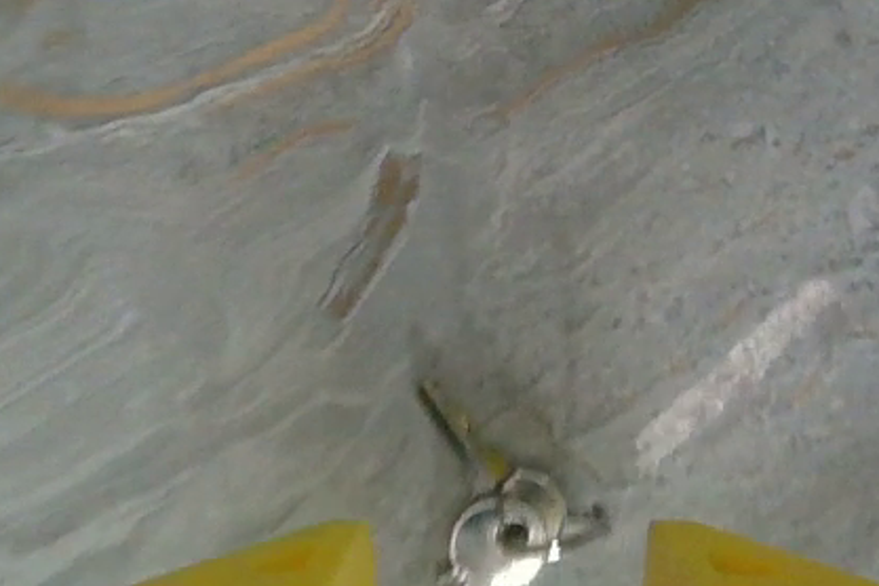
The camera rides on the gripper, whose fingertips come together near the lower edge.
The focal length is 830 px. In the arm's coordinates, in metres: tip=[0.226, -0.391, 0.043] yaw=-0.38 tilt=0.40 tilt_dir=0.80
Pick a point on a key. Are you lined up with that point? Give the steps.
Key: pixel (506, 528)
Spot straight below the gripper: (470, 482)
Error right in the picture: about 0.005 m
Error up in the picture: about -0.008 m
Picture right, in the arm's axes = (cos(yaw), sin(yaw)) = (cos(-0.38), sin(-0.38)) = (0.929, -0.371)
Picture up, in the arm's axes = (-sin(yaw), cos(yaw)) = (0.371, 0.929)
Move = error right * picture right + error up * picture up = 0.005 * (0.929, -0.371) + (-0.008) * (0.371, 0.929) = (0.002, -0.009) m
Goal = tip + move = (0.226, -0.391) + (0.002, -0.009) = (0.228, -0.400) m
Length of the move = sqrt(0.002^2 + (-0.009)^2) = 0.009 m
Lined up (within 0.02 m)? 0.009 < 0.02, so yes
